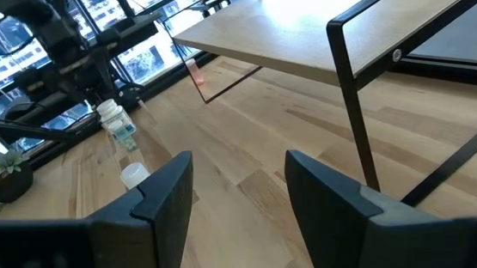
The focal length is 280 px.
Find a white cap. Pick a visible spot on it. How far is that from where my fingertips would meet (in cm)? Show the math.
Where the fingertips would meet: at (244, 161), depth: about 10.9 cm
White cap: at (134, 174), depth: about 34.9 cm
Forward = object depth - fingertip depth = 34.9 - 10.9 = 24.0 cm
Right of the fingertips: about -11.4 cm
Down from the fingertips: about 5.8 cm
Distance = sqrt(forward^2 + right^2 + down^2) = sqrt(24.0^2 + (-11.4)^2 + 5.8^2) = 27.2 cm
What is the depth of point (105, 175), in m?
0.506
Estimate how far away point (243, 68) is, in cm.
64.9
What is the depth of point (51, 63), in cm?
47.6
